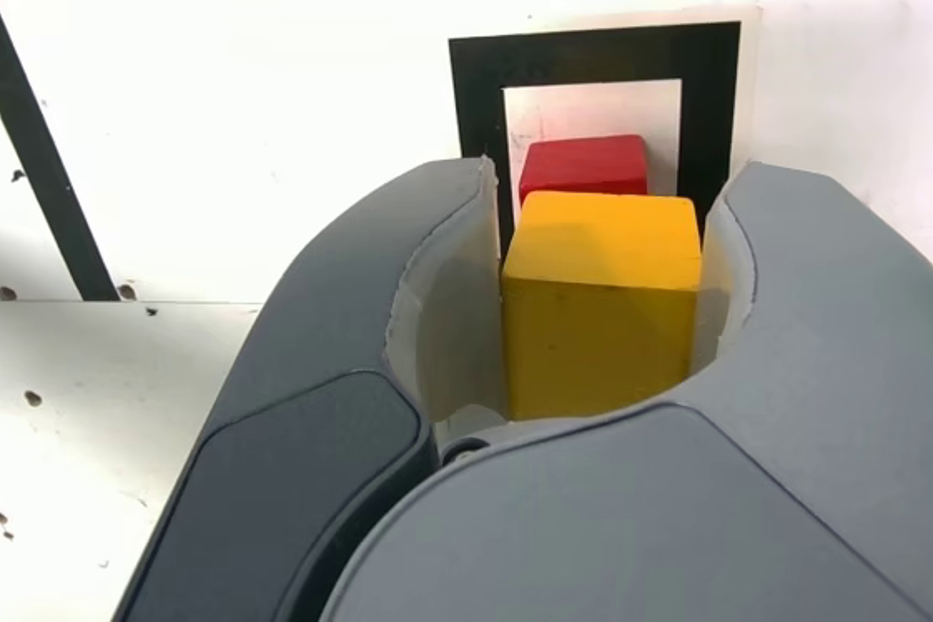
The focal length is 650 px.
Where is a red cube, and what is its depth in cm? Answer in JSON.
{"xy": [607, 165], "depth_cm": 21.1}
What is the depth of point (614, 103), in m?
0.229
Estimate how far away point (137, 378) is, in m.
0.323
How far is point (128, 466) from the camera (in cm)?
35.4
